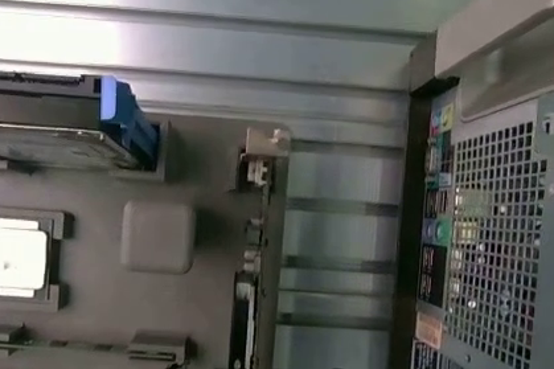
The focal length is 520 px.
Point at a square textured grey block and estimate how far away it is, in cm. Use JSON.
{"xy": [158, 230], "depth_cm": 21.2}
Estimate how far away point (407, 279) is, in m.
0.349
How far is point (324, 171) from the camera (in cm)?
36.1
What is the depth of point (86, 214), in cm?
35.0
